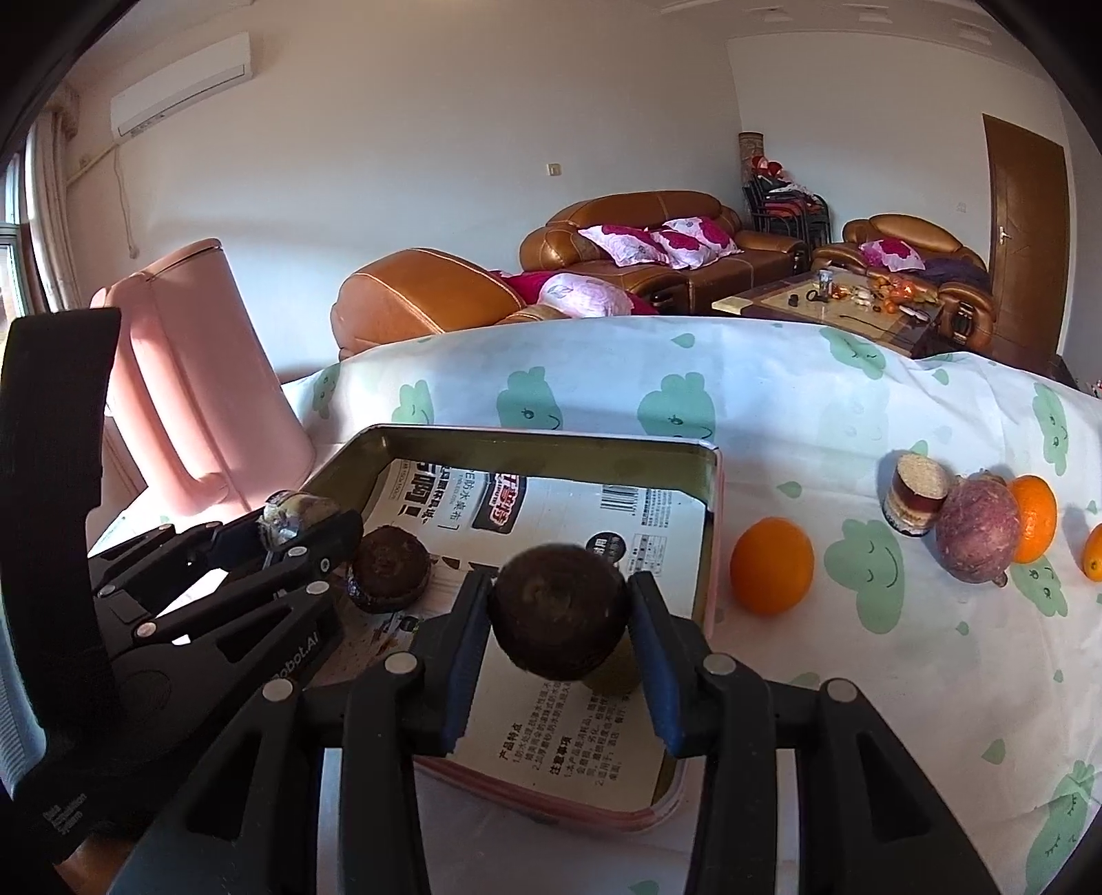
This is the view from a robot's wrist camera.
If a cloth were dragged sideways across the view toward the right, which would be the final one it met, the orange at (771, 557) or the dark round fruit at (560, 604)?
the orange
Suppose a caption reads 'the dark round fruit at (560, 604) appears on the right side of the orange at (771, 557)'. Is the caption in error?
yes
